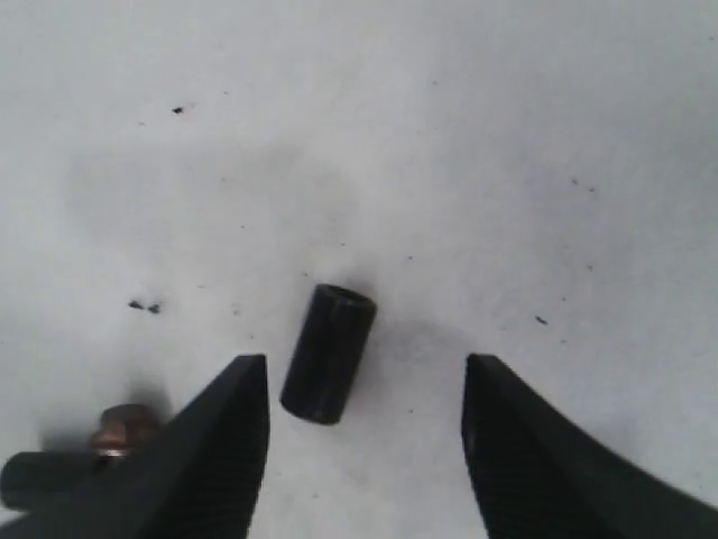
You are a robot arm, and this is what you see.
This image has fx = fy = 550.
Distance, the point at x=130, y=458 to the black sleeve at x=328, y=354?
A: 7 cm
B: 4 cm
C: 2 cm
A
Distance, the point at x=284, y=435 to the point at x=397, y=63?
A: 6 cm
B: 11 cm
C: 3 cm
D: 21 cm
B
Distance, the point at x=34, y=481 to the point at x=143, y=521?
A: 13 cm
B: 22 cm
A
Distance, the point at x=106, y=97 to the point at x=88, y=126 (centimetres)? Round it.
1 cm
